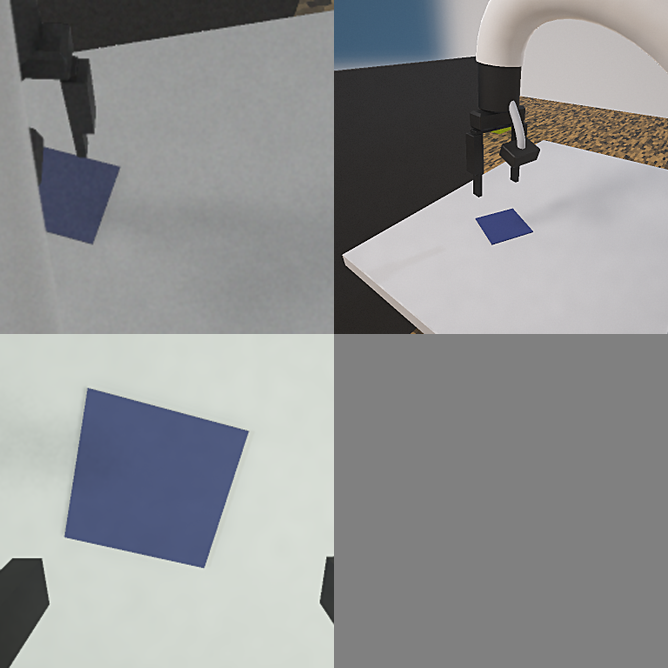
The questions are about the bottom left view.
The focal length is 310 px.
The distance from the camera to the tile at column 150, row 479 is 18.9 centimeters.
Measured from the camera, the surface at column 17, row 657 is 24.2 centimeters away.
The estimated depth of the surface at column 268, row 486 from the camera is 19.1 centimeters.
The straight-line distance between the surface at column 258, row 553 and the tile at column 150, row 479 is 8.9 centimeters.
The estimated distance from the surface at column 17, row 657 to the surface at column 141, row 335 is 24.4 centimeters.
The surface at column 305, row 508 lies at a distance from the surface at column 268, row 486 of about 2.9 centimeters.
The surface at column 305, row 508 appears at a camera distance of 19.5 centimeters.
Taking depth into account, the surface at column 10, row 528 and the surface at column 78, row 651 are 10.8 centimeters apart.
